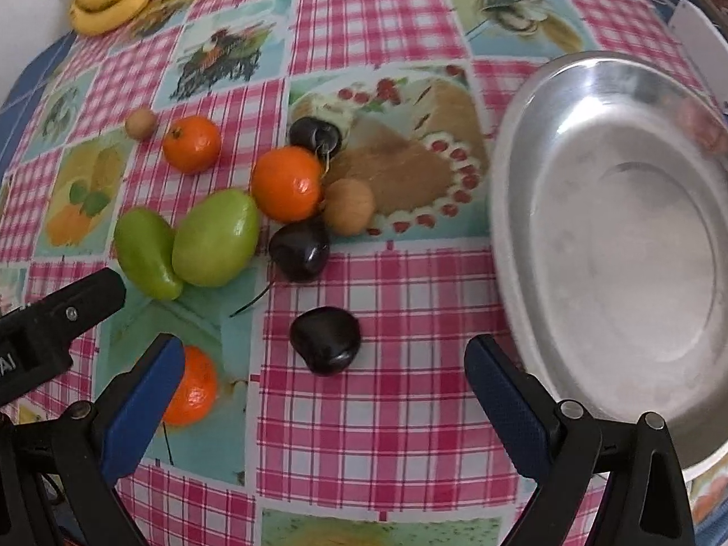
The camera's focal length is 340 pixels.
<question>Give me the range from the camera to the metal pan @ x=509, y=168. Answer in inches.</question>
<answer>5.0 in.</answer>
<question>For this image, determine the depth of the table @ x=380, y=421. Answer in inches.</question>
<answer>Somewhere near 5.3 in.</answer>
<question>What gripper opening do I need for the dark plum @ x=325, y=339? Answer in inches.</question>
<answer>1.1 in wide.</answer>
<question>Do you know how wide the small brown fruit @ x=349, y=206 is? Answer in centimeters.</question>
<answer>Around 2.4 cm, I'd say.</answer>
